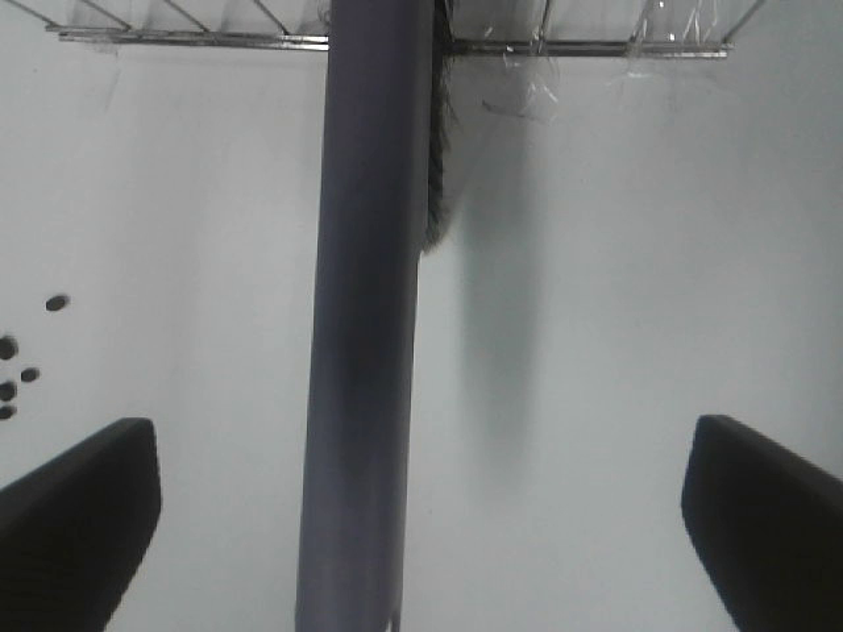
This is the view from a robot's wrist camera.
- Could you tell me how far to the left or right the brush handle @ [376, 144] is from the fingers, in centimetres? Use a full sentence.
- Seen from the wrist camera, the brush handle @ [376, 144] is offset from the fingertips by 1.1 centimetres to the left.
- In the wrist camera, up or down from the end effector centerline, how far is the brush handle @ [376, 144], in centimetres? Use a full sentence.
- In the eye-in-hand camera, the up/down gap between the gripper's aim and the brush handle @ [376, 144] is 4.6 centimetres up.
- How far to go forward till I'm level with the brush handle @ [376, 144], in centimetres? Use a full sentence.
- The gripper's remaining advance to be level with the brush handle @ [376, 144] is 8.4 centimetres.
